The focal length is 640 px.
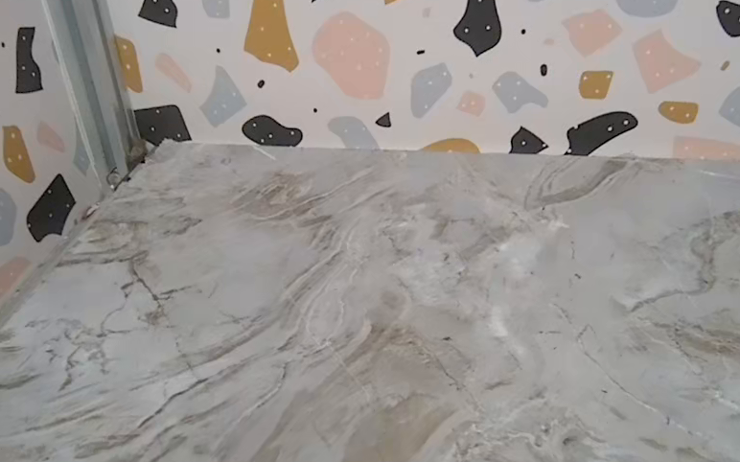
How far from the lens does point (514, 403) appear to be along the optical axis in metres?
0.282

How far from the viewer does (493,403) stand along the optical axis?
282mm

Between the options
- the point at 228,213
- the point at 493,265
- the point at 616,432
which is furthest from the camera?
the point at 228,213

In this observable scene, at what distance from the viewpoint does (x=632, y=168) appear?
45.8cm

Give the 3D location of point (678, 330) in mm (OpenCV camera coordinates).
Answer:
(150, 47, 319)

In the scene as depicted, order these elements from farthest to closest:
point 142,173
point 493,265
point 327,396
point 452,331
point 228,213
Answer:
1. point 142,173
2. point 228,213
3. point 493,265
4. point 452,331
5. point 327,396

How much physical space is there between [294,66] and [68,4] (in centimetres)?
16.8

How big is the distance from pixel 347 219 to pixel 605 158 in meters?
0.191

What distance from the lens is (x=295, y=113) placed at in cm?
52.8

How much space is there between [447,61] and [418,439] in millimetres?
303

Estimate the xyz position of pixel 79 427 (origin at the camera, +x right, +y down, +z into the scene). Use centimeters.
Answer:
(-13.2, 8.4, 27.7)

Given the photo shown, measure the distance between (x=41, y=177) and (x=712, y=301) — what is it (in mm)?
447

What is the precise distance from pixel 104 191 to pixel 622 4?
416 mm

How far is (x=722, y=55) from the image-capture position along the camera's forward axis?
46.7cm

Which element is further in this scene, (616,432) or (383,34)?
(383,34)

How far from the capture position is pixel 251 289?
14.06 inches

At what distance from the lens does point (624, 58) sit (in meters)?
0.475

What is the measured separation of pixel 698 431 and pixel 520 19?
0.978 feet

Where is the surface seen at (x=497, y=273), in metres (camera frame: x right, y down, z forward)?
(0.070, 0.025, 0.363)

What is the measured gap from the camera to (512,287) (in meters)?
0.351

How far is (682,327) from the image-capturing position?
32.1 cm

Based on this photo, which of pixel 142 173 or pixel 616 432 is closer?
pixel 616 432

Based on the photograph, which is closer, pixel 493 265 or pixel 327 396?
pixel 327 396
